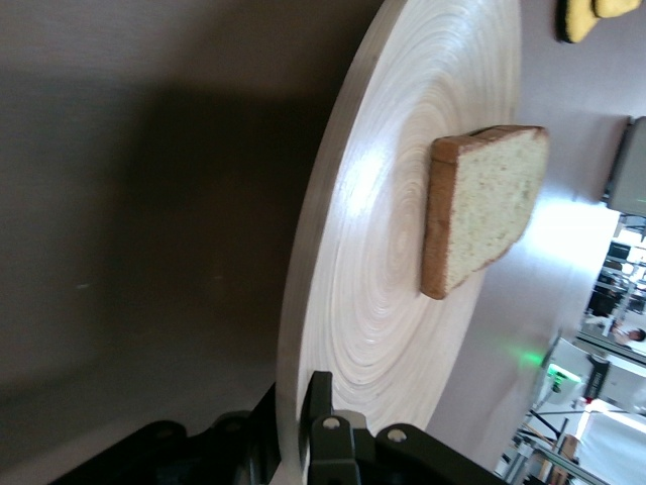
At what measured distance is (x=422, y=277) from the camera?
26.1cm

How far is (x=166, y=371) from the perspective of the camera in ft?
0.57

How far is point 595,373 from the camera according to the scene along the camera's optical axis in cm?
107.2

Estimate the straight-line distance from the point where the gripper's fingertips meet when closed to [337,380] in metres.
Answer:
0.04

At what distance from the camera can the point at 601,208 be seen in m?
1.14

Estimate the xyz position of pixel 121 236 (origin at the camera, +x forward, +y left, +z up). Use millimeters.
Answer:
(142, 75, 4)

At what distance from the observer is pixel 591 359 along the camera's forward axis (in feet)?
3.58

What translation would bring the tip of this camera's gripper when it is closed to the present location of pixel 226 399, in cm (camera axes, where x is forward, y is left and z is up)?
(4.2, 4.2, -1.9)

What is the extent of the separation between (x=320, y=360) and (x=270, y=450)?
55 millimetres

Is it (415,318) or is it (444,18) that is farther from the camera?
(415,318)

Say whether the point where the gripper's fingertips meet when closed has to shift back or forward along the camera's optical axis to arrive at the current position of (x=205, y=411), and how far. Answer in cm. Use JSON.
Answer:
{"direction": "forward", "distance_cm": 3.3}

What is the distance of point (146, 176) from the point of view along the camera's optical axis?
143 millimetres

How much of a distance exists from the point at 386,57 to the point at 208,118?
73 mm

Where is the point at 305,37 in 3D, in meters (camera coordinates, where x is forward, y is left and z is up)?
(0.178, 0.010, 0.096)

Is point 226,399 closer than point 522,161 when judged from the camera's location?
Yes

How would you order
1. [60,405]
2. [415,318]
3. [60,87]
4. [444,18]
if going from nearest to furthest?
[60,87] < [60,405] < [444,18] < [415,318]

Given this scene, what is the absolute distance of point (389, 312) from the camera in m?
0.24

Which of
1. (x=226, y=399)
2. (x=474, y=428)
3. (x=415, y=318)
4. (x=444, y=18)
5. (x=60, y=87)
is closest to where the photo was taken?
(x=60, y=87)

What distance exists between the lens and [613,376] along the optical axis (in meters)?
1.06

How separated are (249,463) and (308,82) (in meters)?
0.16

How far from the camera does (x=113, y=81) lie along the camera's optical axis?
126 millimetres

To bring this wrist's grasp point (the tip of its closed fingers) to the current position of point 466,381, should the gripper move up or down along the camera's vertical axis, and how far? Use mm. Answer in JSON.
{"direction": "down", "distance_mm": 132}

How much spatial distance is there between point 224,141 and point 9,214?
3.07 inches

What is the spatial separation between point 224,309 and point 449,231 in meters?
0.14

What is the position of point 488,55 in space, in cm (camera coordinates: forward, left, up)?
(23.2, -9.7, 11.5)

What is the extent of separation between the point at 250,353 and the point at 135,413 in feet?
0.20

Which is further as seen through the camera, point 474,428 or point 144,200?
point 474,428
